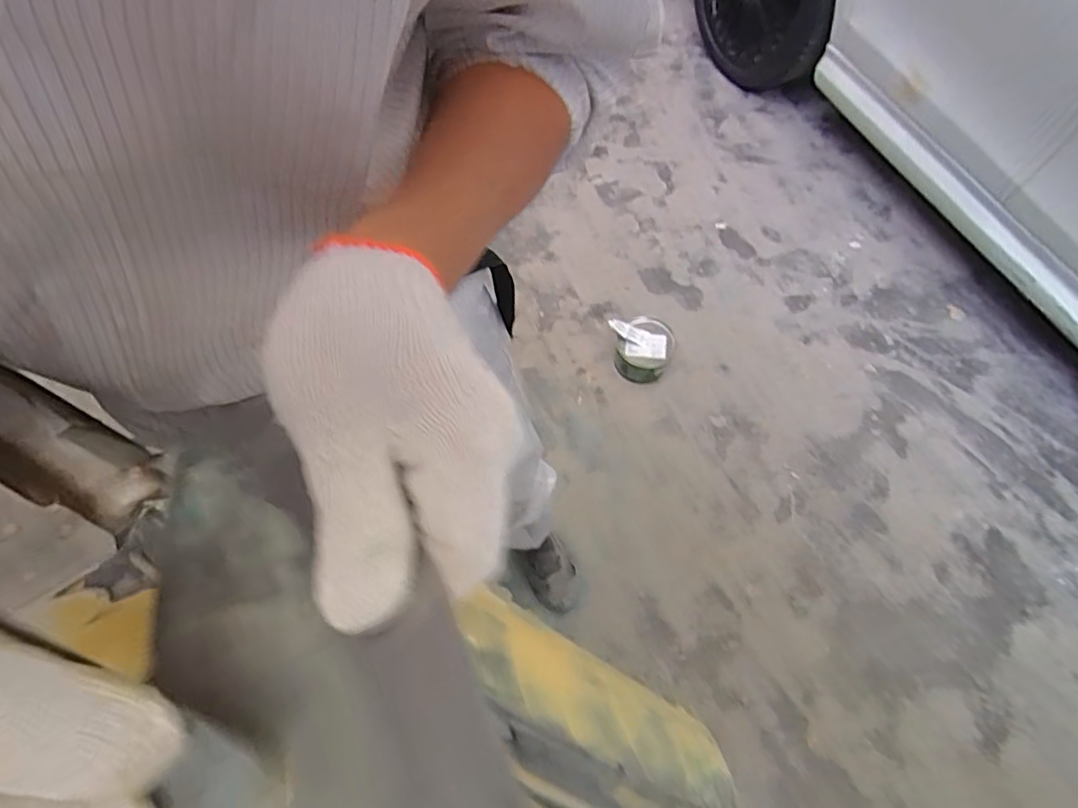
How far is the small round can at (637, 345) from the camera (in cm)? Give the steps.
Edge pixels: (642, 316), (642, 383)
True size ≈ 17.5 cm
Size in the image = 383 − 316 = 67 px
Focal length ≈ 540 px
Distance = focal length × true size ÷ size in the image = 540 × 17.5 ÷ 67 = 141.0 cm
